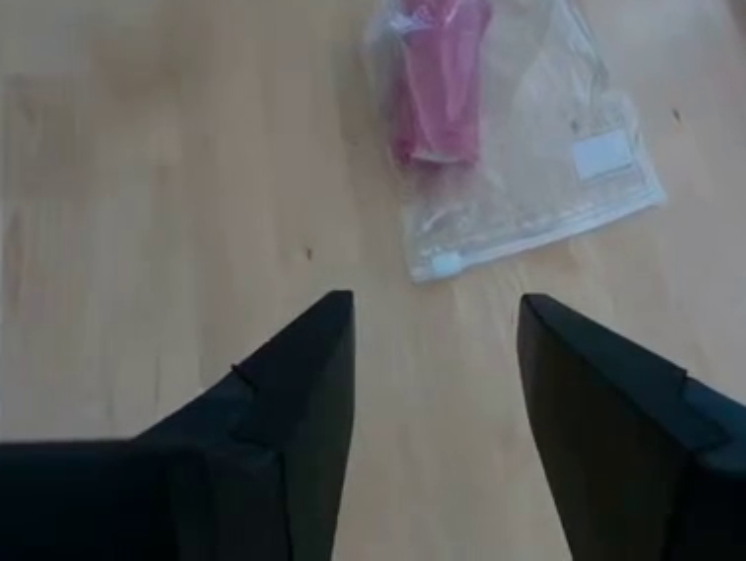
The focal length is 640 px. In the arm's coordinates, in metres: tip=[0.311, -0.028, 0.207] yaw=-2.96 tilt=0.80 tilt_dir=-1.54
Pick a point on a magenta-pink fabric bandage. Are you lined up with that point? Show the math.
Magenta-pink fabric bandage: at (435, 95)
Going straight down, the gripper lands at: (328, 431)
Error right in the image ~ 0.047 m
Error up in the image ~ 0.168 m
Image right, in the arm's axes = (cos(yaw), sin(yaw)) = (cos(-2.96), sin(-2.96)) = (-0.984, -0.181)
Image up, in the arm's axes = (-sin(yaw), cos(yaw)) = (0.181, -0.984)
Move = error right * image right + error up * image up = 0.047 * (-0.984, -0.181) + 0.168 * (0.181, -0.984) = (-0.016, -0.174) m
Target = tip + move = (0.311, -0.028) + (-0.016, -0.174) = (0.295, -0.202) m
Length of the move = sqrt((-0.016)**2 + (-0.174)**2) = 0.175 m
Lined up (within 0.02 m)? 0.175 >= 0.02, so no
